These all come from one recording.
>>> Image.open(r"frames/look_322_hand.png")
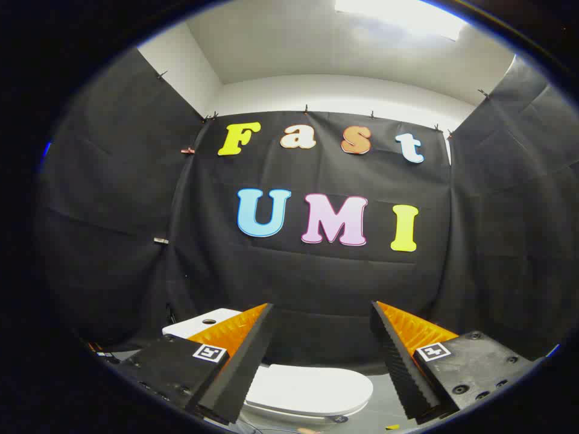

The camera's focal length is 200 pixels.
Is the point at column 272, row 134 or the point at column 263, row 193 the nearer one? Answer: The point at column 263, row 193.
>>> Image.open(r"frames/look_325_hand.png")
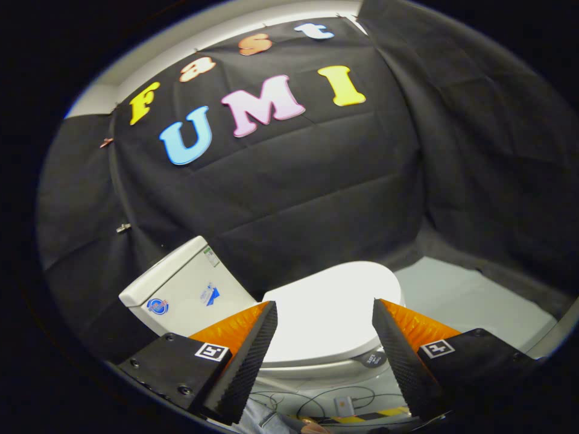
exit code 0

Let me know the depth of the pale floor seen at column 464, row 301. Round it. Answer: About 33 centimeters.
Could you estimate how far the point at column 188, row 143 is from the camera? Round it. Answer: About 86 centimeters.
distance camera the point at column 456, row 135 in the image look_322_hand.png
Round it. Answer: About 92 centimeters.
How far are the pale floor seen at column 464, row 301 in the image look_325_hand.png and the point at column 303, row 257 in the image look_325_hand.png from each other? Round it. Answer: About 69 centimeters.
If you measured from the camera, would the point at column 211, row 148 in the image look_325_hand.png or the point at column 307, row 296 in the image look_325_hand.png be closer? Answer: The point at column 307, row 296 in the image look_325_hand.png.
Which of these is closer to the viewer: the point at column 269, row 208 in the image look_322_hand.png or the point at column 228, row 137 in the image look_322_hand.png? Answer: The point at column 269, row 208 in the image look_322_hand.png.
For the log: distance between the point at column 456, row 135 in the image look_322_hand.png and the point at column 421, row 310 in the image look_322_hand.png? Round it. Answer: About 139 centimeters.
